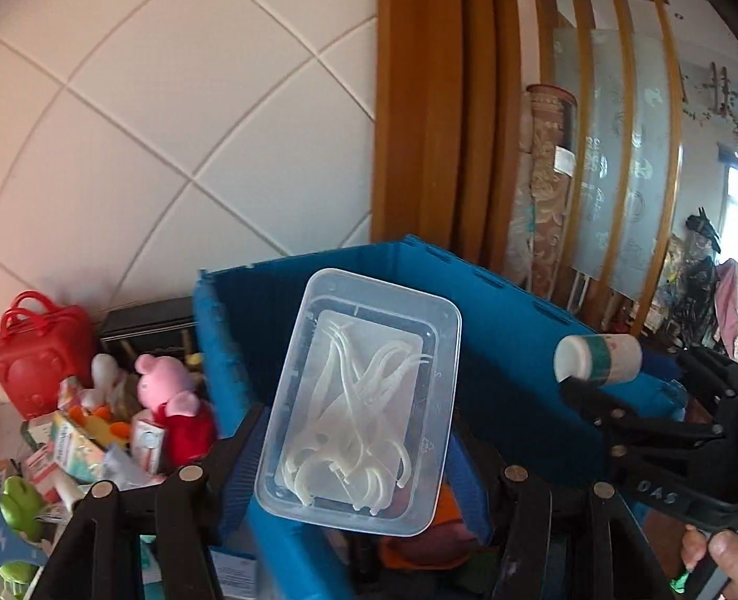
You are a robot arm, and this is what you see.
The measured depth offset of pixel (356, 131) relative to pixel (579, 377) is sixty centimetres.
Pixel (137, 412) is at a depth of forty-three centimetres.
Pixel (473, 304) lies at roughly fifty centimetres from the camera.
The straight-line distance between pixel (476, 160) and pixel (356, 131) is thirty-three centimetres.
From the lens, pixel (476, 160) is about eighty centimetres away.
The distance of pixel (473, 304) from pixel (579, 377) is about thirty-five centimetres.
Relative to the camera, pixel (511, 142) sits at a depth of eighty-four centimetres.
